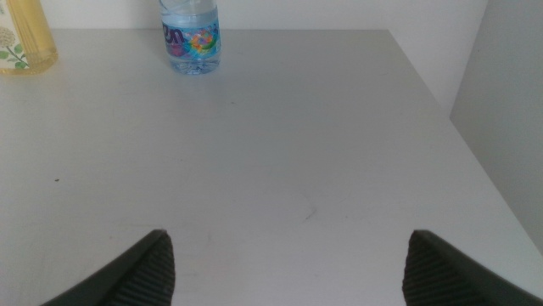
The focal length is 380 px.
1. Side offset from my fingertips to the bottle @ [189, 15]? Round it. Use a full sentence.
I need to move sideways to line up with the bottle @ [189, 15], and the move is 0.10 m left.
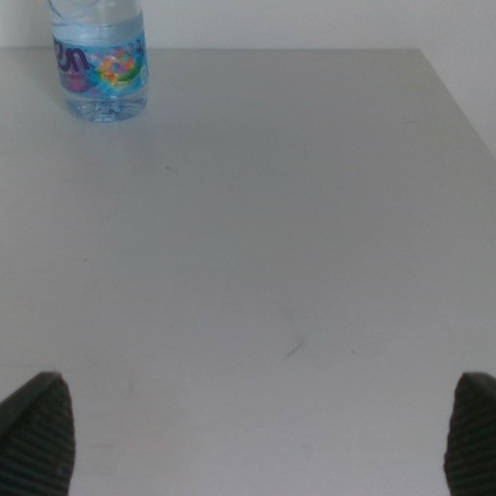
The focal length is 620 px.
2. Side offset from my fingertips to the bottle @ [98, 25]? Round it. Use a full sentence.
I need to move sideways to line up with the bottle @ [98, 25], and the move is 0.10 m left.
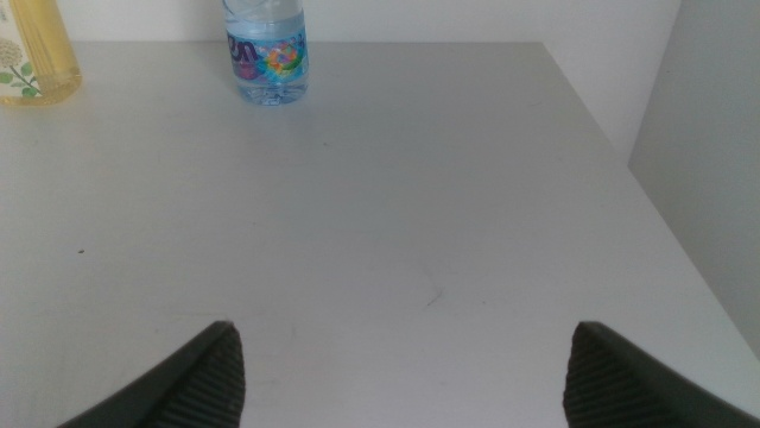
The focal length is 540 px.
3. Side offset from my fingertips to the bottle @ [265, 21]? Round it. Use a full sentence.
I need to move sideways to line up with the bottle @ [265, 21], and the move is 0.10 m left.
